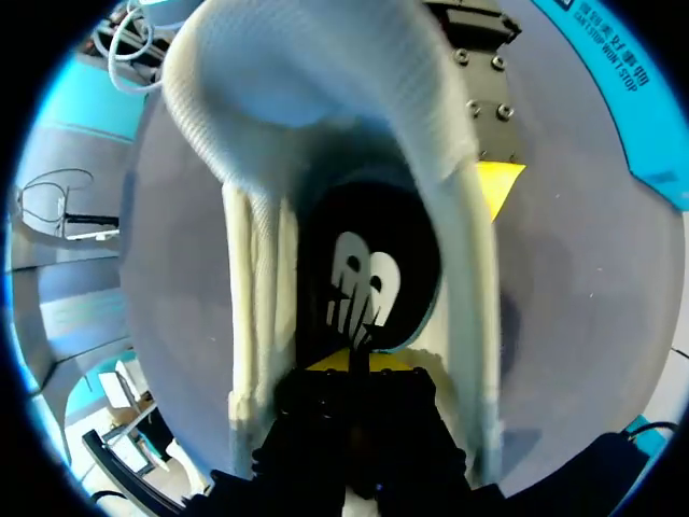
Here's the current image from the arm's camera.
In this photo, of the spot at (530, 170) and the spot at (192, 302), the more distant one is the spot at (192, 302).
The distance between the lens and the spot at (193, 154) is 15 centimeters.
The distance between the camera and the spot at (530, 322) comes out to 12 centimeters.
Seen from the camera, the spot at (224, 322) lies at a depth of 15 centimeters.
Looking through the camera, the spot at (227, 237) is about 15 centimeters away.
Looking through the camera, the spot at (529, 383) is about 12 centimeters away.
